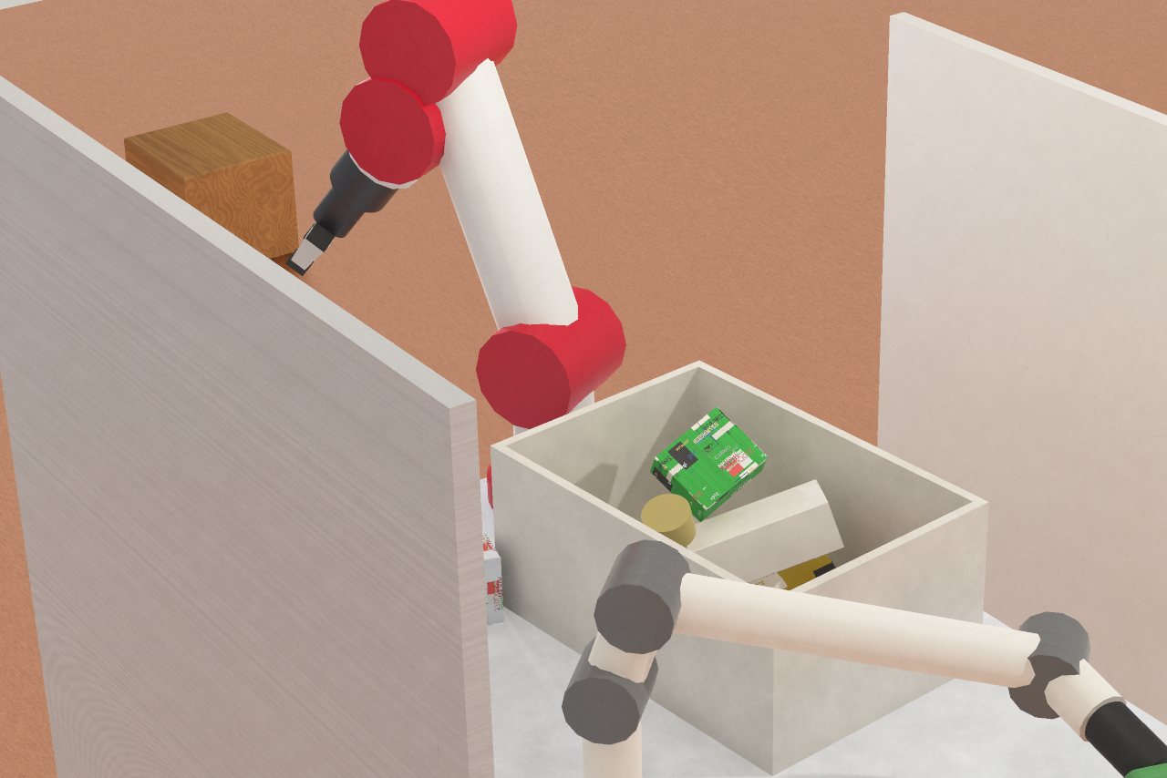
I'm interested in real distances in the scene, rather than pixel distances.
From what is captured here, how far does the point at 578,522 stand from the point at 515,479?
0.296 feet

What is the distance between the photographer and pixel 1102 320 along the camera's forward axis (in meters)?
2.70

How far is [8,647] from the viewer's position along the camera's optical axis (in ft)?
13.52

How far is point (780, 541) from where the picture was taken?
7.835ft

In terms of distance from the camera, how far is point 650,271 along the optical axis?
209.05 inches

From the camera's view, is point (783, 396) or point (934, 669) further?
point (783, 396)

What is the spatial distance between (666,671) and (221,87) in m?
4.19

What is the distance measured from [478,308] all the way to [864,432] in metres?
0.89

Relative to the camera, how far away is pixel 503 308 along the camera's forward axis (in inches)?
101.76

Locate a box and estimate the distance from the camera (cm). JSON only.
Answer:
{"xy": [769, 534], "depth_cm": 238.6}

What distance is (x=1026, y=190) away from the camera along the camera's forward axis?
108.08 inches

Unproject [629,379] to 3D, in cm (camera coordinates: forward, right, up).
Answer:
(488.5, 8.5, 1.8)

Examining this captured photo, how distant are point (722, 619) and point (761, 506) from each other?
43.5 centimetres

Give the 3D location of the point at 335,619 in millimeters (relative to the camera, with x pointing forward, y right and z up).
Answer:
(1911, -178, -166)

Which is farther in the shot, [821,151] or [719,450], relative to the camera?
[821,151]

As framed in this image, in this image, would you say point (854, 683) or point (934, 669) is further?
point (854, 683)

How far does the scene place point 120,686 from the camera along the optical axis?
7.717 ft

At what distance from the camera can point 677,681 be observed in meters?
2.33
